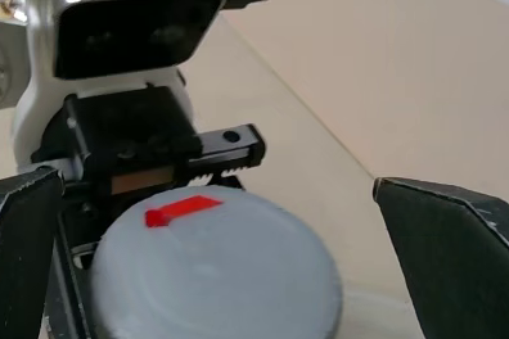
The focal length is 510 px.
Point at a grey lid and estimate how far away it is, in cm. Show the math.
Pixel: (219, 302)
Edges: (93, 261), (333, 333)
Size in the image = √((333 - 93)² + (333 - 261)²) = 251 px
Actual size ≈ 4.8 cm
Distance = focal length × actual size / size in the image = 510 × 4.8 / 251 = 9.8 cm
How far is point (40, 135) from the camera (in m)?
0.17
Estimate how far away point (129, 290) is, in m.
0.10
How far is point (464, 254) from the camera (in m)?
0.07
